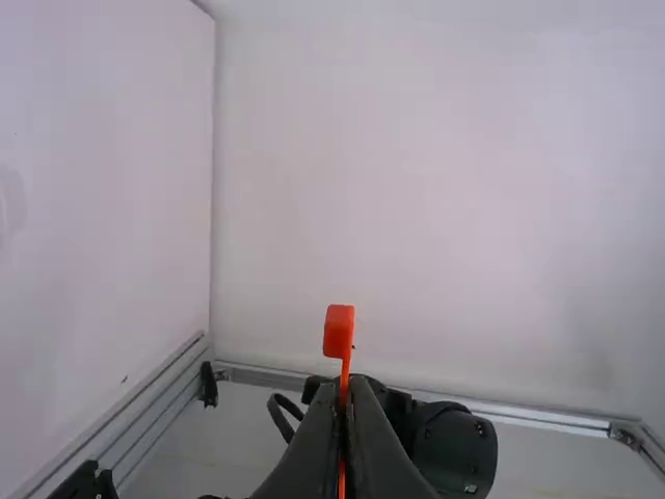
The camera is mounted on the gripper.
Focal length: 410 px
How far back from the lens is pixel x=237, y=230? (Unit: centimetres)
Roughly 94 centimetres
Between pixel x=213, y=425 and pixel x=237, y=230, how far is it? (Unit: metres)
Roughly 0.53 metres
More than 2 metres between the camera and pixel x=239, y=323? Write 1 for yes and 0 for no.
0
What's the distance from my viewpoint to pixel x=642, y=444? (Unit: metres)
Roughly 0.87 metres
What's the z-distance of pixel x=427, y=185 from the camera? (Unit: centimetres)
Roughly 87 centimetres
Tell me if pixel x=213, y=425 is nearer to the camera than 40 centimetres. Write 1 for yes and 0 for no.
0
